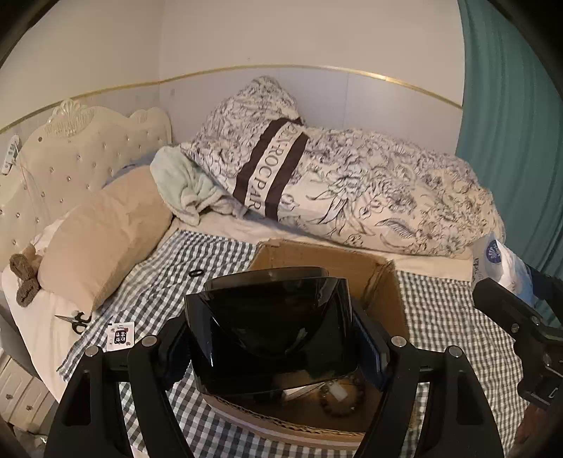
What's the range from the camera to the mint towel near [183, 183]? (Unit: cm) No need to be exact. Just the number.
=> 63
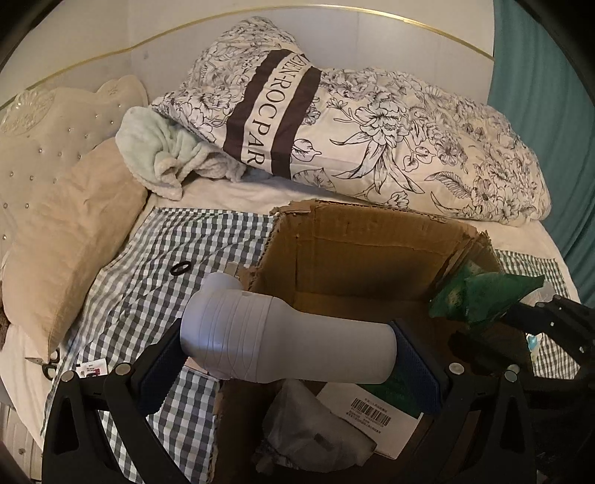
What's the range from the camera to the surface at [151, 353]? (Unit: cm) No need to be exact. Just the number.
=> 7
